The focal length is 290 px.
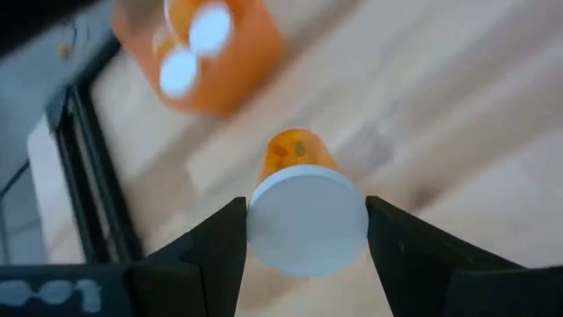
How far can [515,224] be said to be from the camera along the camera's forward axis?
7.37 inches

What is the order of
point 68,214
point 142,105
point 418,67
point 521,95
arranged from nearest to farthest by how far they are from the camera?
point 521,95 < point 418,67 < point 142,105 < point 68,214

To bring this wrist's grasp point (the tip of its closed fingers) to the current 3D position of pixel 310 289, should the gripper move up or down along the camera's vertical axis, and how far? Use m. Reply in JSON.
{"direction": "down", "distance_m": 0.091}

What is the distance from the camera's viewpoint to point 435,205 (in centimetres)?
20.9

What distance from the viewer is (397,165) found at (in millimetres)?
225

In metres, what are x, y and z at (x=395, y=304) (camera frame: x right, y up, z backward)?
(0.033, -0.042, -0.084)

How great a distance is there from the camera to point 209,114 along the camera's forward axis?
12.33 inches

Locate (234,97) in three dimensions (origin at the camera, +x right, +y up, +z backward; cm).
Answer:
(-5.2, 6.8, -30.2)

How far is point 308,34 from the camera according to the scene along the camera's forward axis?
0.904 feet

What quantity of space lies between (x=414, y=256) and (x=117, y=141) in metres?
0.416

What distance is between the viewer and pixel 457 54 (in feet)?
0.704

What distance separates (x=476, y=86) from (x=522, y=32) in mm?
45

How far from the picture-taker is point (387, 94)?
23.5 cm

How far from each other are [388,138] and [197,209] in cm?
20.9

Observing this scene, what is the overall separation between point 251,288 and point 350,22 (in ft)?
0.865

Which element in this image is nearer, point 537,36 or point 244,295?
point 537,36

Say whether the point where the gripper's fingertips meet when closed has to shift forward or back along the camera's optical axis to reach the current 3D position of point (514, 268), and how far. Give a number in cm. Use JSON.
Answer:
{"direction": "back", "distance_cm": 5.1}

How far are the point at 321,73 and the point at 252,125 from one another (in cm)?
8.6

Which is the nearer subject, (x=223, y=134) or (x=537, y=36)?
(x=537, y=36)

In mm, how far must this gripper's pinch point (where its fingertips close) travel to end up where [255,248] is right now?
25

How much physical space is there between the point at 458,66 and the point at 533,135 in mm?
69

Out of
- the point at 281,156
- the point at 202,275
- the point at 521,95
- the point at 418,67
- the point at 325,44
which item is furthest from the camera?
the point at 325,44

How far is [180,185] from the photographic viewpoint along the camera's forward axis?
1.075ft

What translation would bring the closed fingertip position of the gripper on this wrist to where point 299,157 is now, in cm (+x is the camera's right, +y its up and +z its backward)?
(-0.3, 2.1, -1.7)

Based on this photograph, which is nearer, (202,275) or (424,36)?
(202,275)

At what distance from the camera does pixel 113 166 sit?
1.269ft

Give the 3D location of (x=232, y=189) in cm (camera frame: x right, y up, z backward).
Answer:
(-5.2, -2.9, -29.4)
